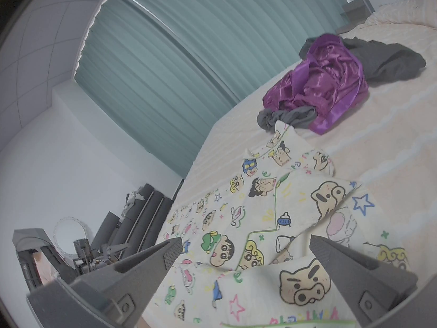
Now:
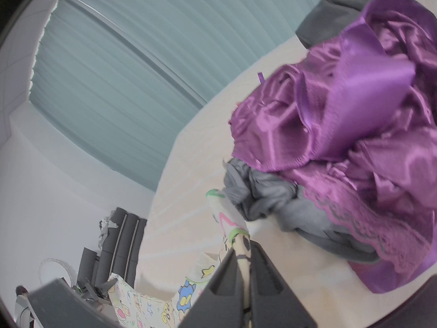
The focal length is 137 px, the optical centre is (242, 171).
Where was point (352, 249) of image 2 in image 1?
[307, 118]
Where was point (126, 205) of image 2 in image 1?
[155, 183]
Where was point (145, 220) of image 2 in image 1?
[168, 198]
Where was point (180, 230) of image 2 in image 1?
[225, 158]
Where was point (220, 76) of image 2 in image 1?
[253, 80]
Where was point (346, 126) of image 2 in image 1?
[296, 81]
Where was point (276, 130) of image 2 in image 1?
[282, 89]
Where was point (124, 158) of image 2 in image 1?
[160, 142]
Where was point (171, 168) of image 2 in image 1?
[212, 140]
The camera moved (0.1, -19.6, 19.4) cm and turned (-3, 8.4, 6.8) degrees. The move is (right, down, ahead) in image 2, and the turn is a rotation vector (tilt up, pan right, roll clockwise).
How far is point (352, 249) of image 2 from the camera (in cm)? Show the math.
In image 1: (307, 118)
Lens distortion: too large to triangulate
Estimated depth ~ 7.5 cm
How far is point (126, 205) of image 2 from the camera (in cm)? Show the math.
In image 1: (155, 183)
Lens distortion: too large to triangulate
Estimated depth ~ 150.9 cm
